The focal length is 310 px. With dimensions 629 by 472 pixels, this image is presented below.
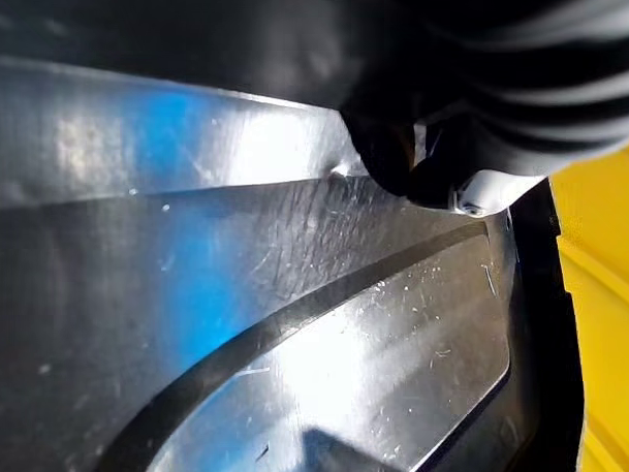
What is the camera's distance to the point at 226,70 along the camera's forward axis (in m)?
0.057

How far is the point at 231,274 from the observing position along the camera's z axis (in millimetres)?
64

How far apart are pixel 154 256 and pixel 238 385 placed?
0.102 feet

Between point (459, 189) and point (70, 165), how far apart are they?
0.245ft

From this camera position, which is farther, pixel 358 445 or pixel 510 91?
pixel 358 445

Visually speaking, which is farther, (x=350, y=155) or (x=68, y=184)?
(x=350, y=155)

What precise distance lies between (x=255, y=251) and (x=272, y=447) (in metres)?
0.044

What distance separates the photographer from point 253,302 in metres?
0.067

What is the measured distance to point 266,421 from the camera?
0.068 m

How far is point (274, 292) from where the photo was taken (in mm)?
70

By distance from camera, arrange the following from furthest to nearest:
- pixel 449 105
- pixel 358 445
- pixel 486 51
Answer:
pixel 358 445 > pixel 449 105 > pixel 486 51

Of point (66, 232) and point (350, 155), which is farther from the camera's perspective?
point (350, 155)

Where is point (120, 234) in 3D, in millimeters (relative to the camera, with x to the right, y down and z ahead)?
(-32, 0, 52)

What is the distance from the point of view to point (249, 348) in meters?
0.067

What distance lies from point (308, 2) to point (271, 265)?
1.89 inches

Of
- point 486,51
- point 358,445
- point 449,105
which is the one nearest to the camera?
point 486,51

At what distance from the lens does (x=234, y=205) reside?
0.207ft

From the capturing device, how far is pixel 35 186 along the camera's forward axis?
0.151ft

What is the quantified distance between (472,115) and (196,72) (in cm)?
5.0

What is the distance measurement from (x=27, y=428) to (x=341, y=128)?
7.9cm

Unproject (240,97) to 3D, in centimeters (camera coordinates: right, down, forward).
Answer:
(-1.4, -2.7, 6.2)

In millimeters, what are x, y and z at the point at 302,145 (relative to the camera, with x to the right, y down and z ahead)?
(-3, -21, 71)

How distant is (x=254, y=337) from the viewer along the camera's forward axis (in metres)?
0.068
